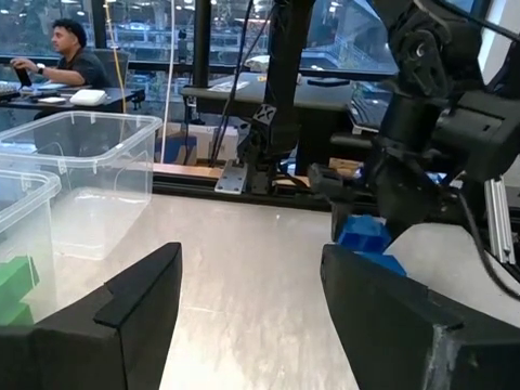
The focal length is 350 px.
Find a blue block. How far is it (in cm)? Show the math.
Pixel: (364, 237)
Edge pixels: (344, 225), (387, 246)
Size in pixels = sqrt((387 - 344)^2 + (246 - 225)^2) = 48 px
Actual size: about 6.0 cm
Depth = focal length * actual size / size in pixels = 350 * 6.0 / 48 = 43.8 cm
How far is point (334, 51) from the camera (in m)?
2.938
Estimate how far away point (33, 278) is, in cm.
34.2
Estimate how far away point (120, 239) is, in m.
0.522
